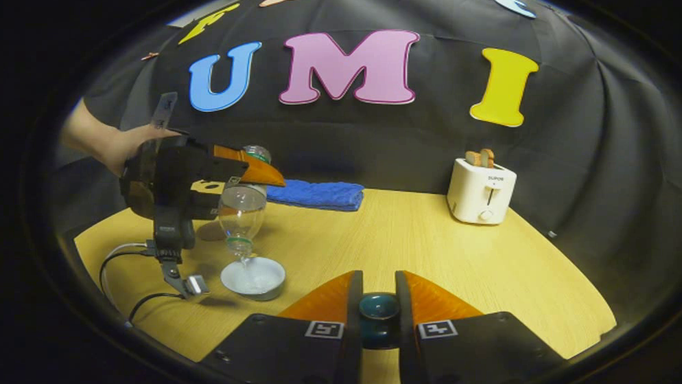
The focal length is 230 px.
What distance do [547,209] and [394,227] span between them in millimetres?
571

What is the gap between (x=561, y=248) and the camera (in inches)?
17.45

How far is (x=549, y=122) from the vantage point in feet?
1.286

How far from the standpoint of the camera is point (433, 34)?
0.417m

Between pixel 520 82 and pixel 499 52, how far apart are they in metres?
0.117

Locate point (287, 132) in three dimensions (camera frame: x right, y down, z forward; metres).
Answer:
(-0.173, -0.211, 0.659)

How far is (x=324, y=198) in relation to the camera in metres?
0.593

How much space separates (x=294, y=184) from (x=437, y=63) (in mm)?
596

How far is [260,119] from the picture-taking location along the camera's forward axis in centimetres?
65.6

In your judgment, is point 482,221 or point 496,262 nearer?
point 496,262

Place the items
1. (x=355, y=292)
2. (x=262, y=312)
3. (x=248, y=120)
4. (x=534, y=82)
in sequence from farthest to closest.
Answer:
(x=248, y=120) → (x=534, y=82) → (x=262, y=312) → (x=355, y=292)

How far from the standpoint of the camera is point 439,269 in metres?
0.310

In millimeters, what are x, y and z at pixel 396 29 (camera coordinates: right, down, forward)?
(126, -520, 442)

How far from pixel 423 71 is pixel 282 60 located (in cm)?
42.5

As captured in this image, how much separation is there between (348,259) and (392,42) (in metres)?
0.619

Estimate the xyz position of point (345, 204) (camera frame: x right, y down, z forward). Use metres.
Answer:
(0.011, 0.036, 0.566)

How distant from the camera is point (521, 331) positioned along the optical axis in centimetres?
4.3

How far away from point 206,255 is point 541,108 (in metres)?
0.920

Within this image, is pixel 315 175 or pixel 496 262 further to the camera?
pixel 315 175

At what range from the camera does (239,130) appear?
2.269 ft

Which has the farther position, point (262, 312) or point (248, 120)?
point (248, 120)

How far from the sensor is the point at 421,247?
381 millimetres

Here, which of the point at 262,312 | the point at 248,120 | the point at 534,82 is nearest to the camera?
the point at 262,312
